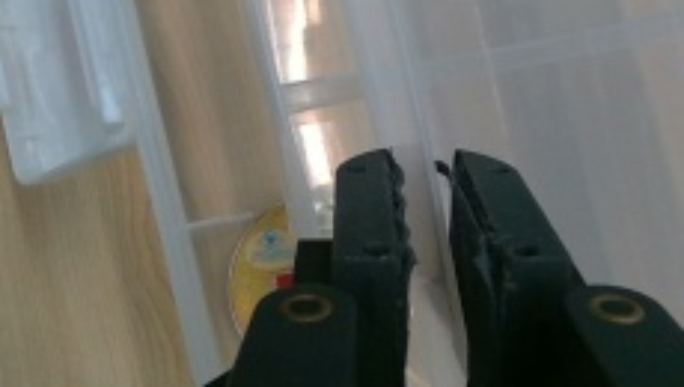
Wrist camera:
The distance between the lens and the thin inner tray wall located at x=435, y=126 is 15 cm.
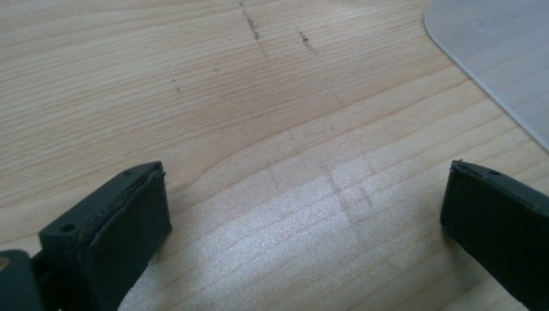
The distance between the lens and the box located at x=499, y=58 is 13 cm.
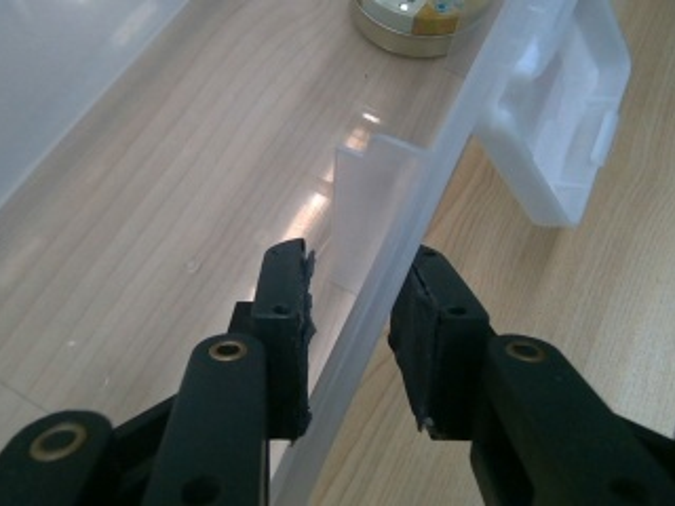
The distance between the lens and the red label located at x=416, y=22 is 21 cm.
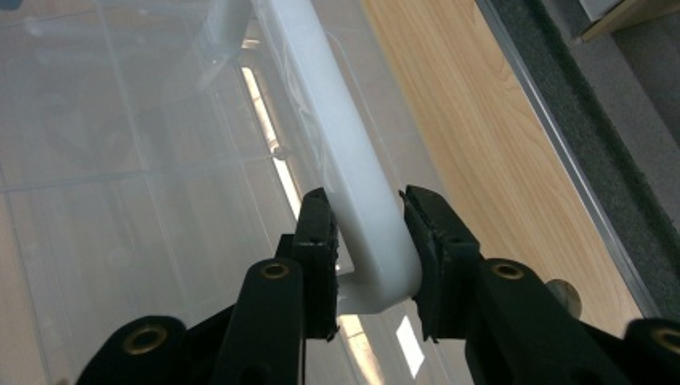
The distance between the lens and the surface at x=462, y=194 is 37 cm.
